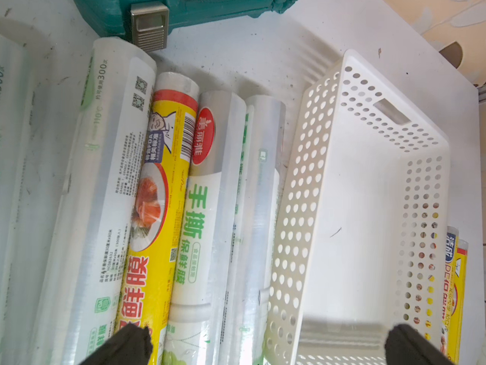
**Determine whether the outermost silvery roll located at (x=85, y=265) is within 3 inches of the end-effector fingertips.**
no

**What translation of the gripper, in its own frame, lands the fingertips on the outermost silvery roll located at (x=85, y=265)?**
4.9 inches left, then 1.3 inches down, then 2.8 inches forward

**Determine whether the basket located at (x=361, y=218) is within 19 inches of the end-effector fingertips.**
yes

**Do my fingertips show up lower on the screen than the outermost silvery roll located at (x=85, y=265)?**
yes

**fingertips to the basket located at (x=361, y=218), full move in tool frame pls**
5.7 inches right, then 4.8 inches down, then 10.6 inches forward

